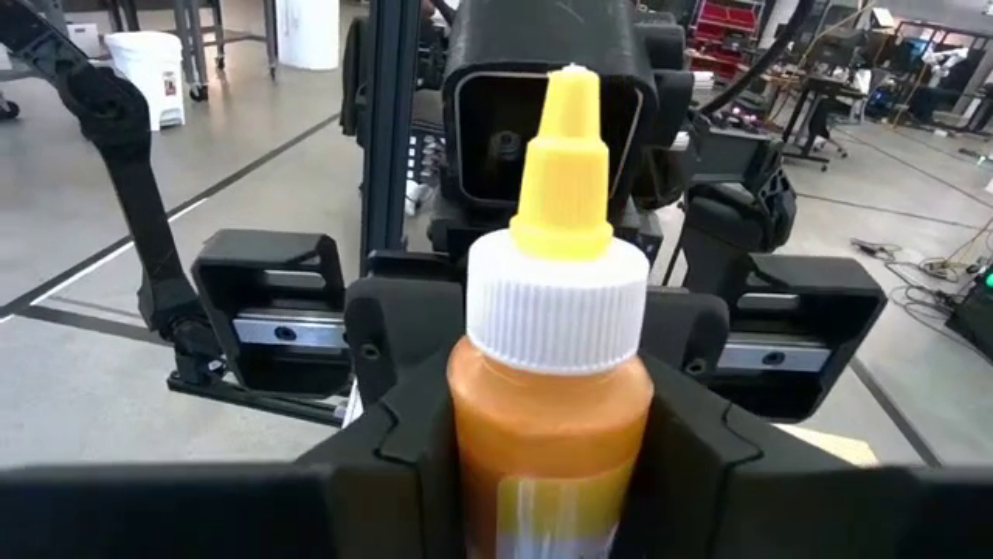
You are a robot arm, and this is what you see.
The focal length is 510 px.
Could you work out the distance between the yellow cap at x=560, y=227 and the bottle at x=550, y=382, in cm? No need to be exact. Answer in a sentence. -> Between the yellow cap at x=560, y=227 and the bottle at x=550, y=382, the distance is 2 cm.
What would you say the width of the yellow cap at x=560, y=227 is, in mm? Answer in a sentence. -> The width of the yellow cap at x=560, y=227 is 11 mm.
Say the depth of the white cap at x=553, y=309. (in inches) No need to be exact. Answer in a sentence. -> The white cap at x=553, y=309 has a depth from the camera of 3 in.
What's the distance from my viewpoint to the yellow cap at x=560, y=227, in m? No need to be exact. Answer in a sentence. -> Seen from the camera, the yellow cap at x=560, y=227 lies at a depth of 0.07 m.
